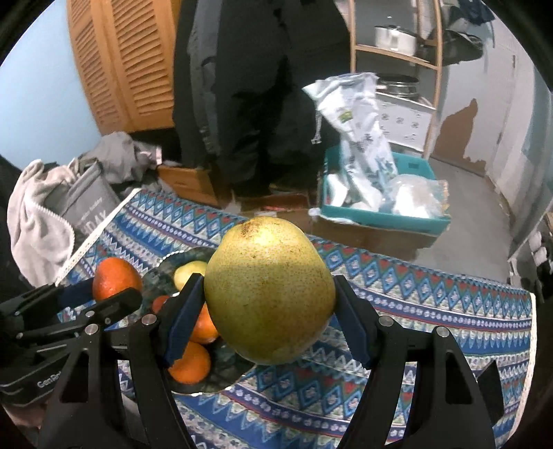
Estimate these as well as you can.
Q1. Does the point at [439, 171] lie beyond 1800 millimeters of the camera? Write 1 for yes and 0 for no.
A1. 0

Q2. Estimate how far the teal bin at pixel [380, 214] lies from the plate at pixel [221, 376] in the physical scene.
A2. The distance is about 444 millimeters.

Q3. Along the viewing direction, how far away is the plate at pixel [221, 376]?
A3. The camera is 248 millimeters from the plate at pixel [221, 376].

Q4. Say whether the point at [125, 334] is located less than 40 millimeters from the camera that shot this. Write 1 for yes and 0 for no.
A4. 0

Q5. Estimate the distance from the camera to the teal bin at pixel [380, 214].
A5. 432 millimeters or so.

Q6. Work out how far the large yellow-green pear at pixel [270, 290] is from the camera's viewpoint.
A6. That's 87 millimeters.

